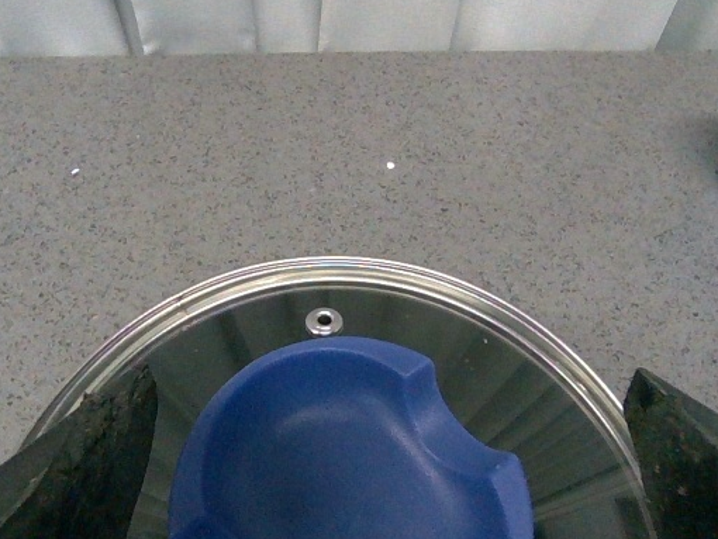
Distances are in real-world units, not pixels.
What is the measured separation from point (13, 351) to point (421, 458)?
22.4 centimetres

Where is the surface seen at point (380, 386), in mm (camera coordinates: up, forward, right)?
(-20, 97, 4)

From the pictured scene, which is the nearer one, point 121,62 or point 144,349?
point 144,349

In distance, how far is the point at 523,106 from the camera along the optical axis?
38.7 cm

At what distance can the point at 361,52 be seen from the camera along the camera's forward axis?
16.15 inches

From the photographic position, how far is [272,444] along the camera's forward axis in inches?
3.69

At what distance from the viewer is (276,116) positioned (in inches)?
14.17

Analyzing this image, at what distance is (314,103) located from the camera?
1.217ft

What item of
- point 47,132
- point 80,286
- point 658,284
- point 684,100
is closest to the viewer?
point 80,286

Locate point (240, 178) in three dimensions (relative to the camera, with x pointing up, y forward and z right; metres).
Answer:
(0.053, 0.322, -0.069)

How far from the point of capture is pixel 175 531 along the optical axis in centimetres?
8.2

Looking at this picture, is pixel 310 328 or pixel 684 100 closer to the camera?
pixel 310 328

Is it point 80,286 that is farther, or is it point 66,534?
point 80,286

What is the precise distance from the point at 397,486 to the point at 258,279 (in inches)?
3.34

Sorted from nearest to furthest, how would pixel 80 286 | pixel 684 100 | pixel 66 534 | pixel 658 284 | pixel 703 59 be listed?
pixel 66 534 < pixel 80 286 < pixel 658 284 < pixel 684 100 < pixel 703 59

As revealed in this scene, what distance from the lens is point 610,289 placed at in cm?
29.5

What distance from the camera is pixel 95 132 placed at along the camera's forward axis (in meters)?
0.338

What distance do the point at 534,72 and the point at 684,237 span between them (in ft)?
0.536

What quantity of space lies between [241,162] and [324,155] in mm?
50

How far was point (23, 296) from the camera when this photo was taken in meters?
0.262

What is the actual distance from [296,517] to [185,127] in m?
0.305

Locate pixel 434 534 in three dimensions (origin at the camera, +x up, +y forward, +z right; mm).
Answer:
(-42, 87, 12)
